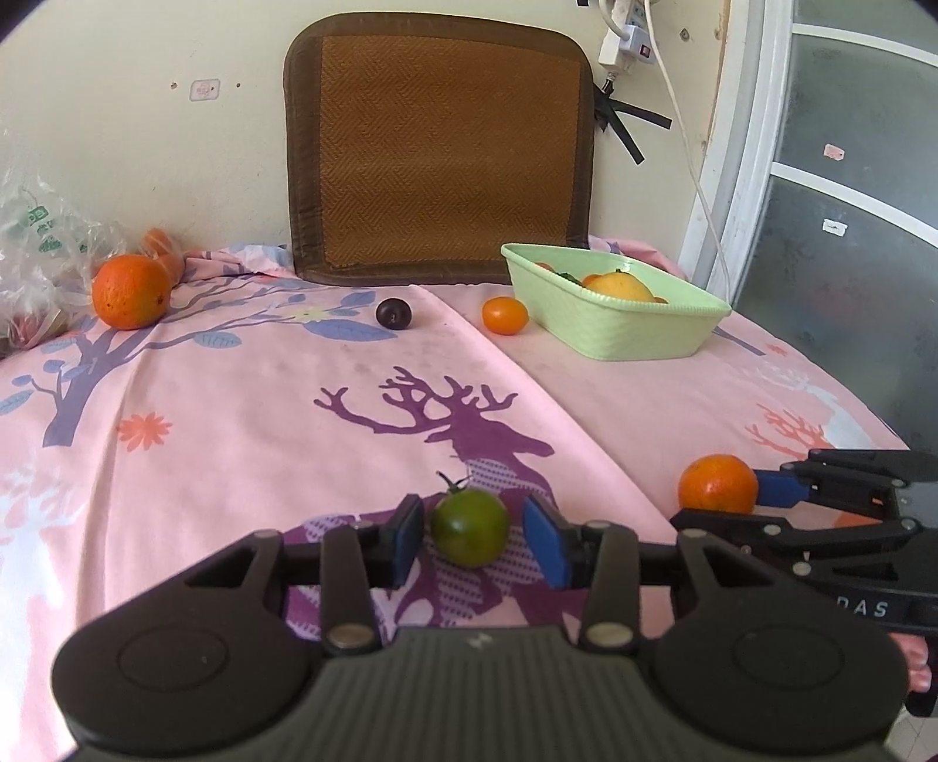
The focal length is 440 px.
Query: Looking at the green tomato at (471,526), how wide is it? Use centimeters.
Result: 2.8 centimeters
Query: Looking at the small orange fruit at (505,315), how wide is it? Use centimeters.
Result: 3.7 centimeters
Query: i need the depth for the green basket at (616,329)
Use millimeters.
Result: 296 millimeters
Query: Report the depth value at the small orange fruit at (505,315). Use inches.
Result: 12.8 inches
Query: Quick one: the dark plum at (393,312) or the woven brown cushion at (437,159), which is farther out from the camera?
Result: the woven brown cushion
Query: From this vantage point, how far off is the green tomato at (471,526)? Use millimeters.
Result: 140 millimeters
